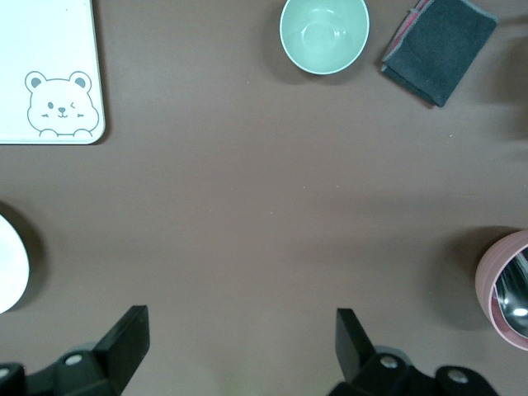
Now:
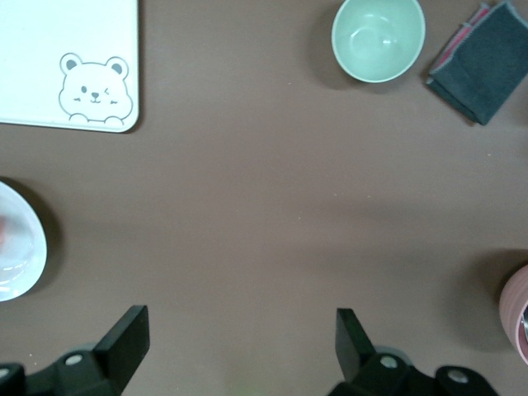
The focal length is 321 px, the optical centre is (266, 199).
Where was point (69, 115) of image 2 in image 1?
[39, 131]
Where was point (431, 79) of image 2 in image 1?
[384, 66]
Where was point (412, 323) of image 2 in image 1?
[393, 308]
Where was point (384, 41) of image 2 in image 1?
[335, 33]
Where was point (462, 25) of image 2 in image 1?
[410, 12]
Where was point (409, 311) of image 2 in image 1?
[389, 296]
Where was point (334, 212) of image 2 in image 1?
[304, 204]
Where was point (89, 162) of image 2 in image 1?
[63, 175]
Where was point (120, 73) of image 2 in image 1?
[83, 86]
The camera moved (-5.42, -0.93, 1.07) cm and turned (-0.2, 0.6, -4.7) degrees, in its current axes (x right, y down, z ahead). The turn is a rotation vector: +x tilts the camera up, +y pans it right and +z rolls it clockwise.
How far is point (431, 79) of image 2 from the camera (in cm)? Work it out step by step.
Match in image 1: (384, 66)
Lens distortion: small
Without the rotation = (384, 66) rotated by (0.2, -0.6, 4.7) degrees = (391, 75)
Parallax in x = 391 − 431 = -40 px
Pixels from centre = 391 − 266 = 125 px
Depth = (focal length × move right − pixels from centre × move ahead) ÷ parallax = (321 × (-5.42) − 125 × 1.07) ÷ (-40) = (-1739.82 − 133.75) ÷ (-40) = -1873.57 ÷ (-40) = 46.8 cm
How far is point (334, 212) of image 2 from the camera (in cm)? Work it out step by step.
Match in image 1: (304, 204)
Lens distortion: small
Without the rotation = (304, 204) rotated by (0.2, -0.6, 4.7) degrees = (300, 206)
Parallax in x = 300 − 334 = -34 px
Pixels from centre = 300 − 266 = 34 px
Depth = (focal length × move right − pixels from centre × move ahead) ÷ parallax = (321 × (-5.42) − 34 × 1.07) ÷ (-34) = (-1739.82 − 36.38) ÷ (-34) = -1776.2 ÷ (-34) = 52.2 cm
